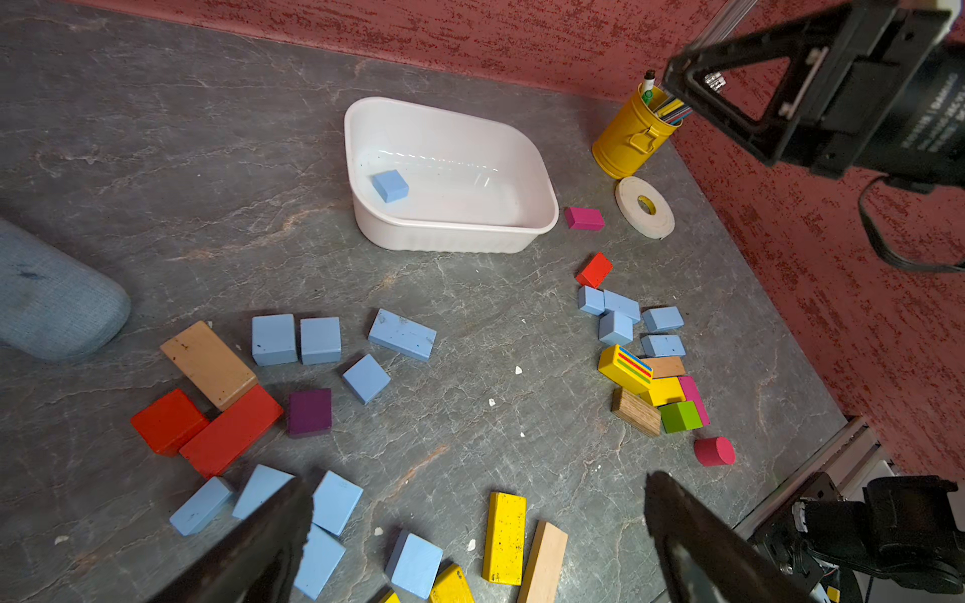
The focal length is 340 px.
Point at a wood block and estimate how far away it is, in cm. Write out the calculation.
Pixel: (196, 348)
Opposite edges: (180, 333), (241, 396)
Size in the image = sqrt((241 - 180)**2 + (396 - 333)**2) = 88 px
Real size ~ 6.2 cm
Depth = focal length * real size / size in the image = 340 * 6.2 / 88 = 24.0 cm
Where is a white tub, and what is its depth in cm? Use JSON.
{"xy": [480, 202], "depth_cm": 46.0}
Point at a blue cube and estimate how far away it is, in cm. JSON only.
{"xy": [319, 329], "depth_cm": 28.6}
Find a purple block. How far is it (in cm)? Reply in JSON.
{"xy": [309, 405], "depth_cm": 26.0}
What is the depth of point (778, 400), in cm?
53.3
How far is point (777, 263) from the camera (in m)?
0.677
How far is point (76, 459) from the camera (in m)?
0.221
